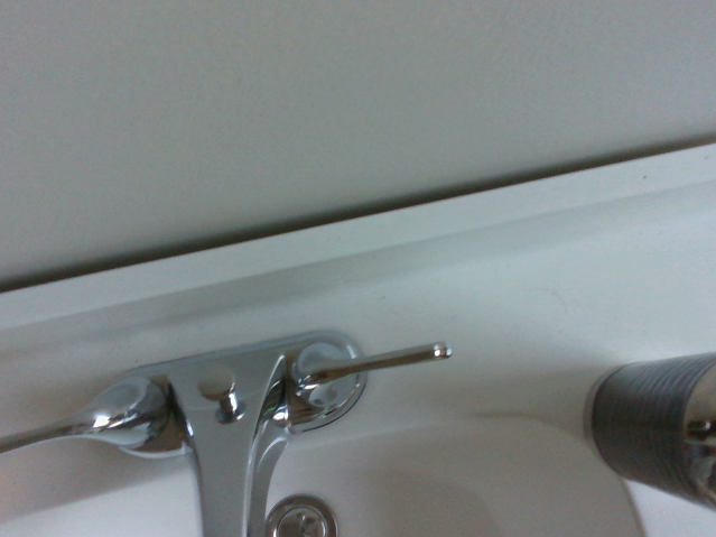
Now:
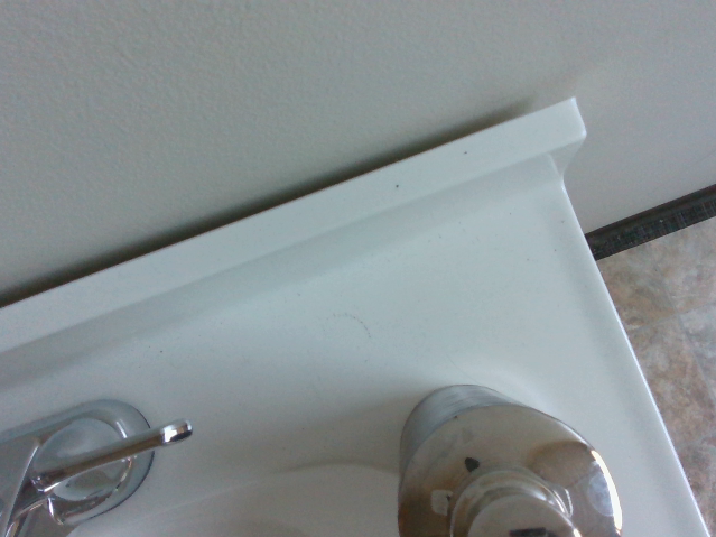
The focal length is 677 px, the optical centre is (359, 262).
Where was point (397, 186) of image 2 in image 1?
[638, 178]
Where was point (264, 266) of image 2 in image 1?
[500, 232]
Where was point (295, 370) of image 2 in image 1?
[497, 330]
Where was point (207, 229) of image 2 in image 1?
[454, 195]
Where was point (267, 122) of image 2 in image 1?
[571, 104]
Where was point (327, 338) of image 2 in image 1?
[528, 307]
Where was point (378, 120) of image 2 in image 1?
[642, 118]
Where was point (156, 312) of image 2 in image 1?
[398, 259]
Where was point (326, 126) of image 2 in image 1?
[606, 115]
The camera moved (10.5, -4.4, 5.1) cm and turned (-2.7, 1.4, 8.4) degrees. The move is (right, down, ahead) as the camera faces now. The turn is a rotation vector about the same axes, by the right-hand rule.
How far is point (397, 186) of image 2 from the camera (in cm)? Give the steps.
Match in image 1: (638, 178)
Lens distortion: small
With the camera's turn undone = (638, 178) rotated by (2.7, -1.4, -8.4) degrees = (604, 108)
Disparity in x = 604 - 397 = 207 px
Pixels from centre = 604 - 359 = 245 px
Depth = (focal length × move right - pixels from centre × move ahead) / disparity = (677 × 10.5 - 245 × 5.1) / 207 = (7108.5 - 1249.5) / 207 = 5859 / 207 = 28.3 cm
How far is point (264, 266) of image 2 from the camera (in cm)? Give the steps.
Match in image 1: (500, 232)
Lens distortion: small
With the camera's turn undone = (500, 232) rotated by (2.7, -1.4, -8.4) degrees = (475, 181)
Disparity in x = 475 - 264 = 211 px
Pixels from centre = 475 - 359 = 116 px
Depth = (focal length × move right - pixels from centre × move ahead) / disparity = (677 × 10.5 - 116 × 5.1) / 211 = (7108.5 - 591.6) / 211 = 6516.9 / 211 = 30.9 cm
